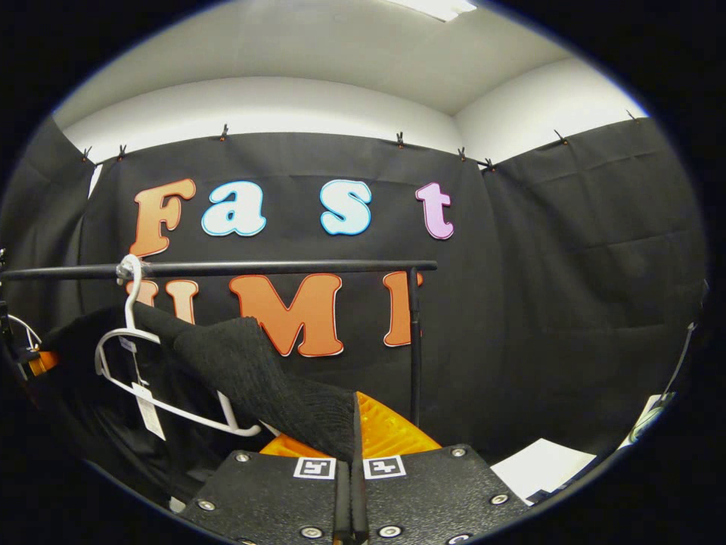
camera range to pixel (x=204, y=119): 0.795 metres
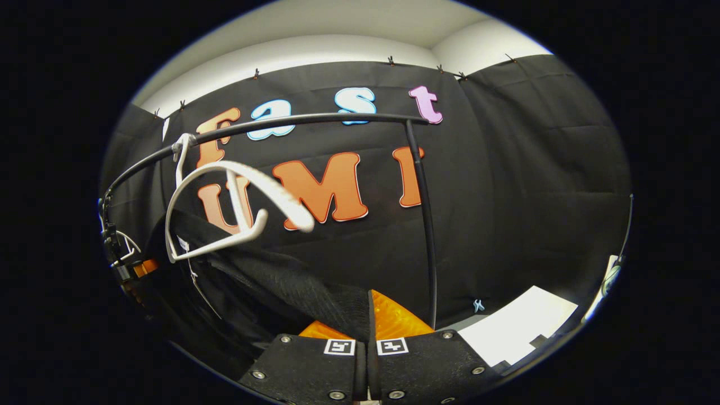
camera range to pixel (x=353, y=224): 0.804 metres
